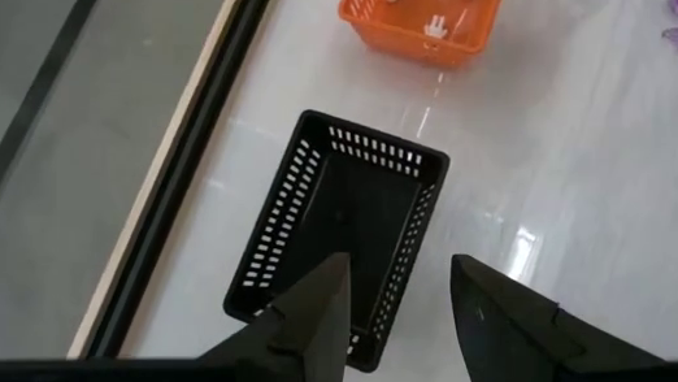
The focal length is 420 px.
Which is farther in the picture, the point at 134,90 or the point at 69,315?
the point at 134,90

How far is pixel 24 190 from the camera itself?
50.77 inches

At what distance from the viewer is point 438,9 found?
366 mm

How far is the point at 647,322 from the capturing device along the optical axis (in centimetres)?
29.4

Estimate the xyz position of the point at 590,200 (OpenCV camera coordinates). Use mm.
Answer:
(197, 8, 317)

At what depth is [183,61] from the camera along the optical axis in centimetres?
127.3

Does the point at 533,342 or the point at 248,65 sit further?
the point at 248,65

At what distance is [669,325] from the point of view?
0.955 feet

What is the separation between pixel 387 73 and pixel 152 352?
1.003 feet

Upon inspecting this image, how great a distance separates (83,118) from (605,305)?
4.662 feet

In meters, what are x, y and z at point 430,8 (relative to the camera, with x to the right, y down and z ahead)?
(0.081, -0.160, 0.367)

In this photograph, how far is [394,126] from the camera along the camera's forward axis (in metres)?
0.355

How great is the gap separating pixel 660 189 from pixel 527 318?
32.6cm

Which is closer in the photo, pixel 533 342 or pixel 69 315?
pixel 533 342

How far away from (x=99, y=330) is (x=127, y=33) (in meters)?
1.232

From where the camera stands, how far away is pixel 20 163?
130.9 centimetres

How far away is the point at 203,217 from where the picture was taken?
1.201 feet

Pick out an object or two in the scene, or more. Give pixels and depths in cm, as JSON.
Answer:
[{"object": "black basket", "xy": [340, 226], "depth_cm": 34.0}]
